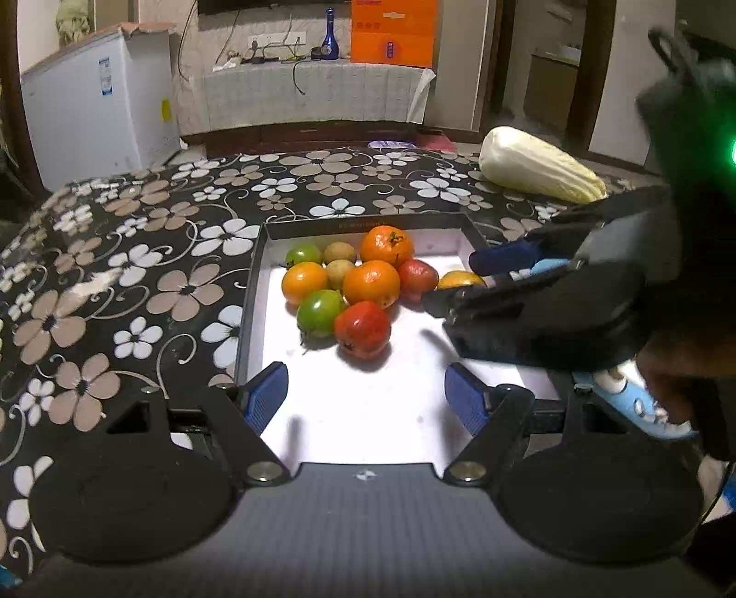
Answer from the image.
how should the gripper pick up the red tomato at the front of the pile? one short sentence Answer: Close the jaws slowly around its sides with light force so the skin doesn't split or bruise.
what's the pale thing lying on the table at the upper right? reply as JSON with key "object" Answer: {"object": "napa cabbage"}
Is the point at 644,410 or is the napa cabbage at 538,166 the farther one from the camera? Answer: the napa cabbage
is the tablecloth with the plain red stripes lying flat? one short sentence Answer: The tablecloth isn't red striped, it's black with a white and tan flower pattern.
